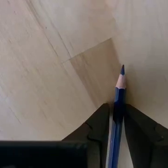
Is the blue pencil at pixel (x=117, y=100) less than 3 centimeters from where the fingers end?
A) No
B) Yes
B) Yes
